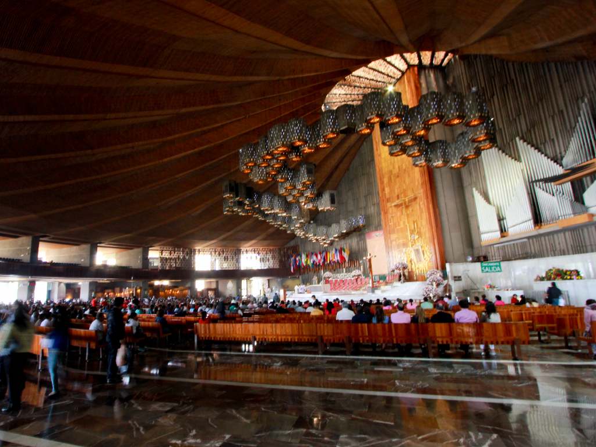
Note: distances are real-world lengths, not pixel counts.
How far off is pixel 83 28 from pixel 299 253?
25.1 metres

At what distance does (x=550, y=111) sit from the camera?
1110cm

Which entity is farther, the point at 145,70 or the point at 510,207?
the point at 510,207

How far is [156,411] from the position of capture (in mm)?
3875

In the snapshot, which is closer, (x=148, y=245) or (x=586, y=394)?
(x=586, y=394)

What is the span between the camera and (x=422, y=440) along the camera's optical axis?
2.83 m

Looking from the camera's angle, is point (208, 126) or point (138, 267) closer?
point (208, 126)

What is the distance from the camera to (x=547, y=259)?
37.2ft

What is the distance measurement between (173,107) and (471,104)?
850 cm

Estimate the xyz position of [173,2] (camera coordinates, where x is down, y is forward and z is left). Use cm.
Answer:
(-418, 652, 235)

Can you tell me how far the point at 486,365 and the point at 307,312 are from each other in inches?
260

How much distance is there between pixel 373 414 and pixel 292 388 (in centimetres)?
135

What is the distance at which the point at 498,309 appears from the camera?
858 centimetres

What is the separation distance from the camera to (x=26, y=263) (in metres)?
19.8

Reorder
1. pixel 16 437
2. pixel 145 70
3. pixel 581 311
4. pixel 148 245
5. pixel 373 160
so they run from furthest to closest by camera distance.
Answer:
pixel 148 245, pixel 373 160, pixel 145 70, pixel 581 311, pixel 16 437

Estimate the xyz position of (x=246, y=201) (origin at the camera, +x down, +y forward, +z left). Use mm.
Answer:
(-1030, 16139, 2420)

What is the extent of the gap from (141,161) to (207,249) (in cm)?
1820

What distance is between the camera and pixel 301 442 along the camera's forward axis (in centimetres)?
292

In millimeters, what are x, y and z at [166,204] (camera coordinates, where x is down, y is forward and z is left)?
(-1070, 19916, 7553)

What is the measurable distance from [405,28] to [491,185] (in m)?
6.99

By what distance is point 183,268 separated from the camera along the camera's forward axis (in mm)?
29741

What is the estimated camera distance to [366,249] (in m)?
23.0

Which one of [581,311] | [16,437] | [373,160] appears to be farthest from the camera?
[373,160]
